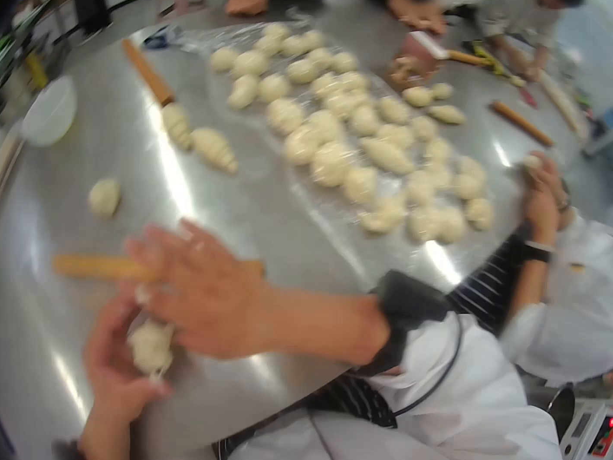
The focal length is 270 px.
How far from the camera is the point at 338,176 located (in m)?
0.328

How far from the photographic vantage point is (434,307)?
20.9 cm

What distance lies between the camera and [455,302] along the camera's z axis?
0.513 metres

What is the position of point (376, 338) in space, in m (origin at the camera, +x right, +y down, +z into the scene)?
(0.064, 0.102, 0.227)

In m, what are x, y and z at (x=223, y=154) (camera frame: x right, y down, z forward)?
(-0.103, -0.092, 0.307)

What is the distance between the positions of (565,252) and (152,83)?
79.4cm

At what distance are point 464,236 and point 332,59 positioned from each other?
1.233 ft

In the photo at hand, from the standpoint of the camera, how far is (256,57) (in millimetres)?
367

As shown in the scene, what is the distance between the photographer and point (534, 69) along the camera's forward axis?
2.150 ft

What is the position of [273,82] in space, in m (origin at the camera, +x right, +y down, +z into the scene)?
(-0.057, -0.227, 0.363)

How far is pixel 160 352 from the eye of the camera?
200mm

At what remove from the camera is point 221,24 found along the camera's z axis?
0.457 meters

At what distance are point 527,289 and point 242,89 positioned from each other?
0.607 meters

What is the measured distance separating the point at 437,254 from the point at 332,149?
8.17 inches

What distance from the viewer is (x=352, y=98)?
373 mm

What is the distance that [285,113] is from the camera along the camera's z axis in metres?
0.342
